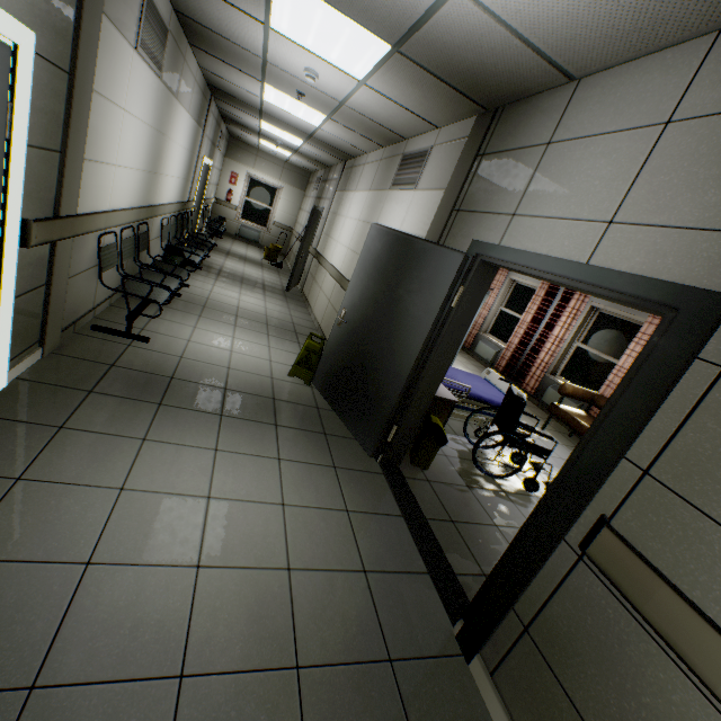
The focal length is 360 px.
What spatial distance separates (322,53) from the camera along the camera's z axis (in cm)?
347

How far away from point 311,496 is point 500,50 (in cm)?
335

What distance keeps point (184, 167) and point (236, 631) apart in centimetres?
738

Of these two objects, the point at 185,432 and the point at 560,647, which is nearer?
the point at 560,647

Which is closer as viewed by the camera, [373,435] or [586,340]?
[373,435]

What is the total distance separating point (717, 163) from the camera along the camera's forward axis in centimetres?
153

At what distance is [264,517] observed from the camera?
2.39 m

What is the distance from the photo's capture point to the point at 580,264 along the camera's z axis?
1.98 metres

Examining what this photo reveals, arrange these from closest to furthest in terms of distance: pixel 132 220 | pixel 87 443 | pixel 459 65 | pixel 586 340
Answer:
pixel 87 443 < pixel 459 65 < pixel 132 220 < pixel 586 340

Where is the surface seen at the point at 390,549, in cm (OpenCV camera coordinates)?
(21, 134, 256)

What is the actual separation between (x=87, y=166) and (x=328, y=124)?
4.07 meters

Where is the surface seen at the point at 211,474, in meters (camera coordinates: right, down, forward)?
(-1.06, 0.81, 2.56)

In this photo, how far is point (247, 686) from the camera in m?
1.54

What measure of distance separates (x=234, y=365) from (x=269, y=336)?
4.66 feet

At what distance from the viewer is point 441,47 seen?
8.57 feet

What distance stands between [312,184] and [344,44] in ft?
33.5

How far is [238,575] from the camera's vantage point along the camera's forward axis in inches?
77.6

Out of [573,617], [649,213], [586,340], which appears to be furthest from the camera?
[586,340]

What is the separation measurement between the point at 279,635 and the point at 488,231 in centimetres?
296

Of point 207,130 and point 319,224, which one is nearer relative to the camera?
point 207,130

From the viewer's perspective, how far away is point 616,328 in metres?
6.98

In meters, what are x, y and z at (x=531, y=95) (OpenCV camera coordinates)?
(1.29, -2.01, 2.73)

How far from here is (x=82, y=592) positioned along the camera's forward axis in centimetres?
163
